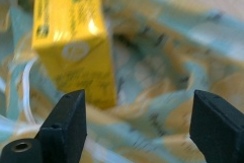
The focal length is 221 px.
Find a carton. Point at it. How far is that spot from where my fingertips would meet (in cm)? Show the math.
Where the fingertips would meet: at (137, 104), depth ≈ 11.2 cm
Carton: at (73, 35), depth ≈ 12.4 cm
Forward = object depth − fingertip depth = 12.4 − 11.2 = 1.2 cm
Right of the fingertips ≈ -3.5 cm
Down from the fingertips ≈ -3.8 cm
Distance = √(forward² + right² + down²) = √(1.2² + (-3.5)² + (-3.8)²) = 5.3 cm
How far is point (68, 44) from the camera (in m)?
0.13
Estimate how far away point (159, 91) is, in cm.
21.3
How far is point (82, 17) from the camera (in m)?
0.13
